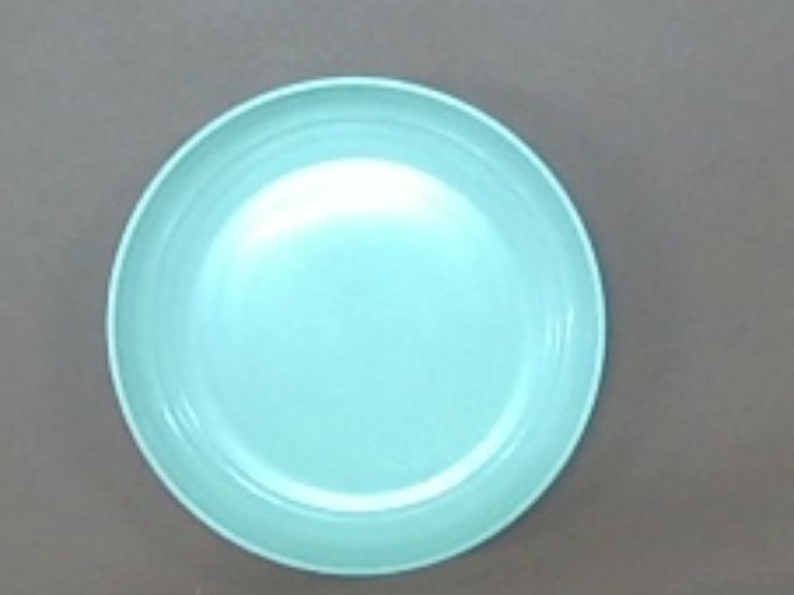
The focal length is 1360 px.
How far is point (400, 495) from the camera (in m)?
0.566
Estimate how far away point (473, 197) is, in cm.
54.9
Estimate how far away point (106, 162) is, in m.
0.554
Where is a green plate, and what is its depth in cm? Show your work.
Location: (355, 288)
Opposite edges: (356, 78), (356, 572)
Size in pixels = 572 − 78 = 494 px
True size ≈ 19.7 cm
Distance = focal length × true size ÷ size in pixels = 1360 × 19.7 ÷ 494 = 54.2 cm
